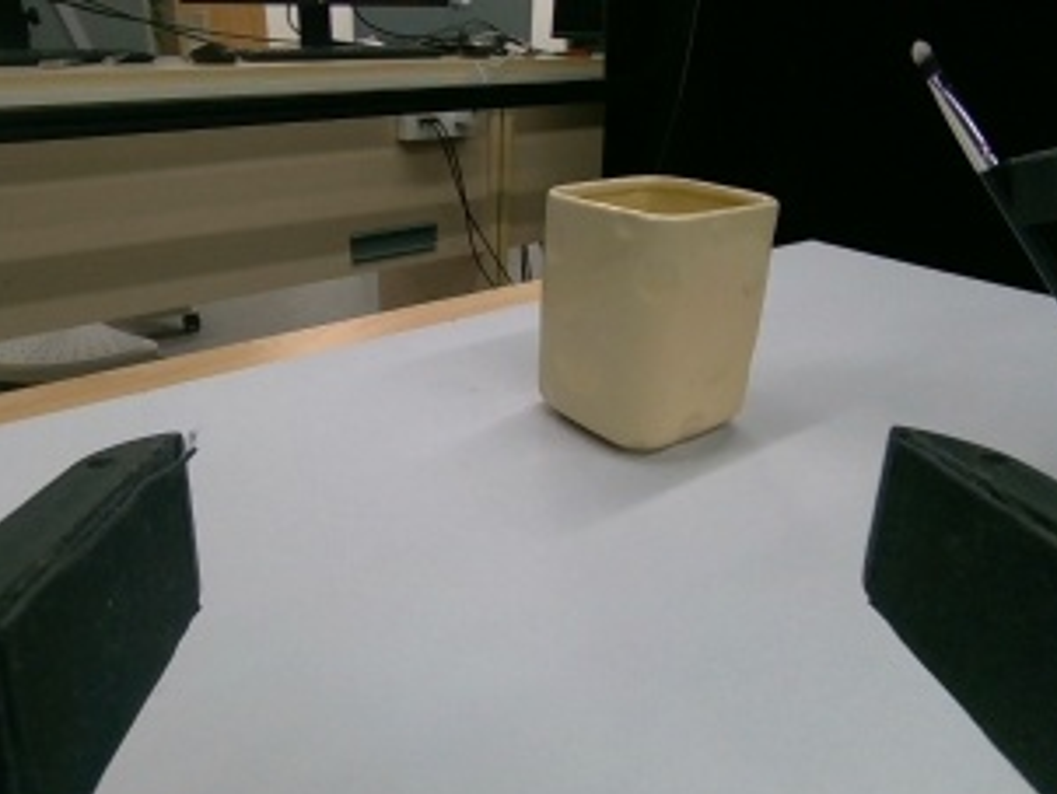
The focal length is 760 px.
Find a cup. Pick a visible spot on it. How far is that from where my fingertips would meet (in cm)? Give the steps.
Where the fingertips would meet: pixel (516, 470), depth ≈ 11.4 cm
Cup: pixel (656, 306), depth ≈ 31.6 cm
Forward = object depth - fingertip depth = 31.6 - 11.4 = 20.2 cm
Right of the fingertips ≈ 7.5 cm
Down from the fingertips ≈ -5.5 cm
Distance = sqrt(forward^2 + right^2 + down^2) = sqrt(20.2^2 + 7.5^2 + (-5.5)^2) = 22.2 cm
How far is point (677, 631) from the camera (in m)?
0.25
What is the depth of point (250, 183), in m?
1.42
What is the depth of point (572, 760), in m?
0.21
